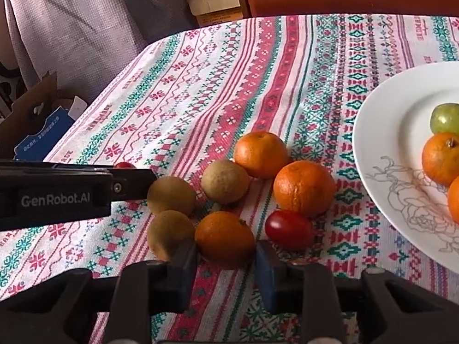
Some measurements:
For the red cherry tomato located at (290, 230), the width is 2.6 centimeters.
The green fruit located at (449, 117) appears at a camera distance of 17.4 centimeters.
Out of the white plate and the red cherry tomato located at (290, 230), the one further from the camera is the white plate.
